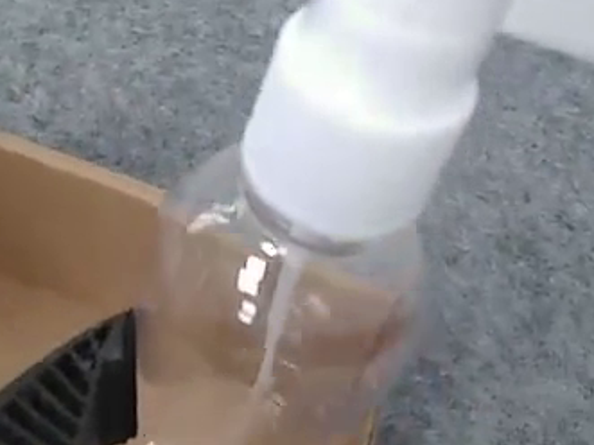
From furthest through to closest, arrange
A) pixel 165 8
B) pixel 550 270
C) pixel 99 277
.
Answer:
pixel 165 8 → pixel 550 270 → pixel 99 277

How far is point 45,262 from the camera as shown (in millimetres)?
193

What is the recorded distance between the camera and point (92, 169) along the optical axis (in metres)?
0.164

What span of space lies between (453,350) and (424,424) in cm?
2.2

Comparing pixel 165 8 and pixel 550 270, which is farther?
pixel 165 8

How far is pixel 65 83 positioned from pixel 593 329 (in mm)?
168

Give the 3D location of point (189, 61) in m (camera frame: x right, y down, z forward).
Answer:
(-0.035, -0.053, 0.260)

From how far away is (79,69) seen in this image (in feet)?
0.823

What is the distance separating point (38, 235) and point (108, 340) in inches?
3.05

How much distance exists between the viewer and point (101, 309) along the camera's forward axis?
20.3cm

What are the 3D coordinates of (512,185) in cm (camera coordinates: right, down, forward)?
(6.5, -1.1, 25.1)

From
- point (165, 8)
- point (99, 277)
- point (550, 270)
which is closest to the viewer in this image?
point (99, 277)

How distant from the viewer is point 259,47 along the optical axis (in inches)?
10.60

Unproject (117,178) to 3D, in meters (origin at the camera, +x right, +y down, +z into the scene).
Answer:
(-0.037, -0.009, 0.164)

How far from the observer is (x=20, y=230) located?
0.186 metres

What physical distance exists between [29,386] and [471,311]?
0.144m

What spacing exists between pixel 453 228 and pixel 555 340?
4.0cm

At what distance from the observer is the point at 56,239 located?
7.24 inches

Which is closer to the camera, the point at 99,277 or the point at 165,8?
the point at 99,277

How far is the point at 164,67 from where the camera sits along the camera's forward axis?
10.13 inches

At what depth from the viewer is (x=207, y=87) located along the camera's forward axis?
10.04 inches
